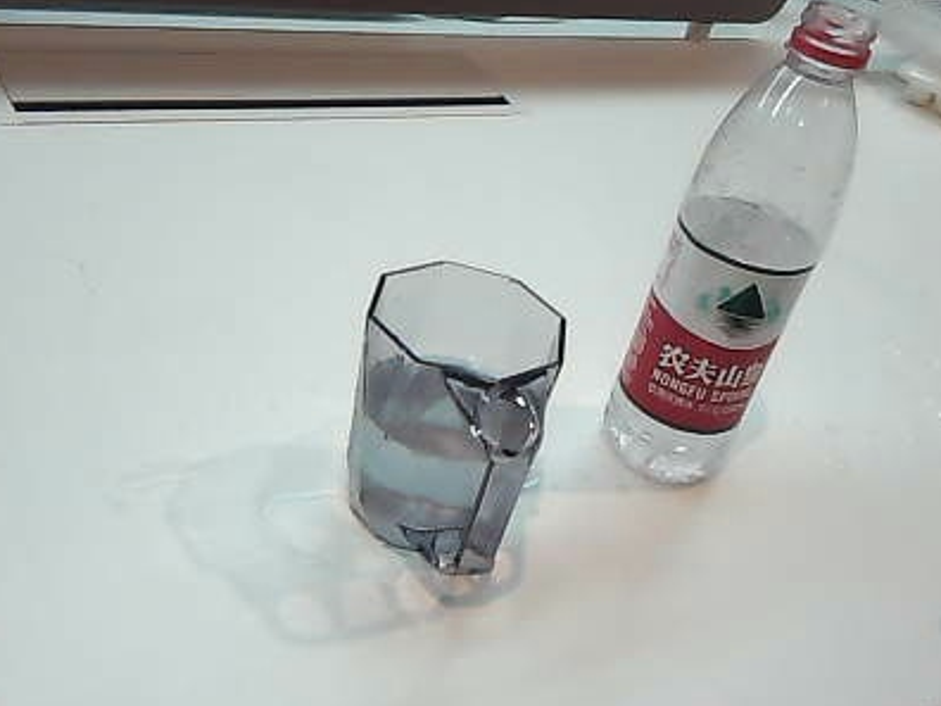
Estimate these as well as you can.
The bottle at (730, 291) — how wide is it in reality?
around 6.1 centimetres
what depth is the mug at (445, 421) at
around 40.4 centimetres
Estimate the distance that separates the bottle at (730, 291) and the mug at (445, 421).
around 14.5 centimetres
